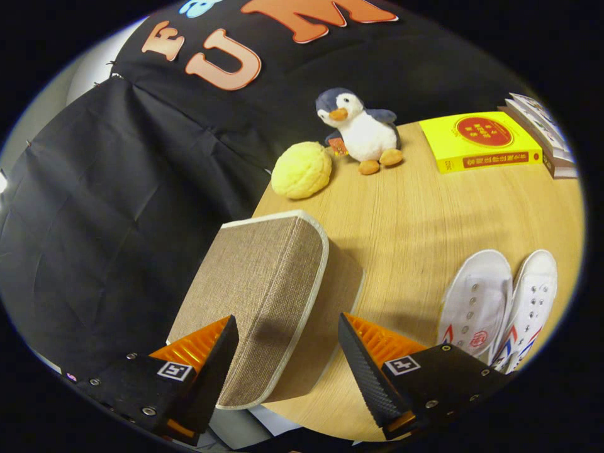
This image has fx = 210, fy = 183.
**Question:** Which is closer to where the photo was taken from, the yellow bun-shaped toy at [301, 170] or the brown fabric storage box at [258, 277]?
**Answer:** the brown fabric storage box

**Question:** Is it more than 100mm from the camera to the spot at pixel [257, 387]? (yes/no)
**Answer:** yes

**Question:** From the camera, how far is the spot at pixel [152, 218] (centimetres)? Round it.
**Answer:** roughly 70cm

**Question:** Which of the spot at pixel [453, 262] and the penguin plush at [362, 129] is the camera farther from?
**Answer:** the penguin plush at [362, 129]

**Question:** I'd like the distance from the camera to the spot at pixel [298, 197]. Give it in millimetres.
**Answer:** roughly 503mm

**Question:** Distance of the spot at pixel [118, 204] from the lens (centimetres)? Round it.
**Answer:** roughly 60cm

